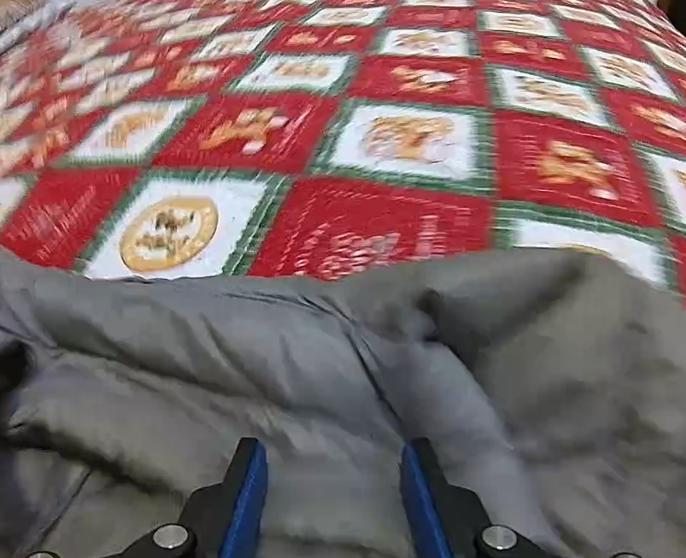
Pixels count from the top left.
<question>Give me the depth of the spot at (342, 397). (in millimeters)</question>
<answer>116 mm.</answer>
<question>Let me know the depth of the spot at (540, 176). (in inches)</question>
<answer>8.9 in.</answer>
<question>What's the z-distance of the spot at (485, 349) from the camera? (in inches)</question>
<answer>5.1 in.</answer>
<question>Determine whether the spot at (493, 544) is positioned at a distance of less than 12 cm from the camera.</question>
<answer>Yep.</answer>
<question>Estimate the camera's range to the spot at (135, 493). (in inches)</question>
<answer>4.1 in.</answer>
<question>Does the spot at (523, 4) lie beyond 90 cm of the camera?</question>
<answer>Nope.</answer>
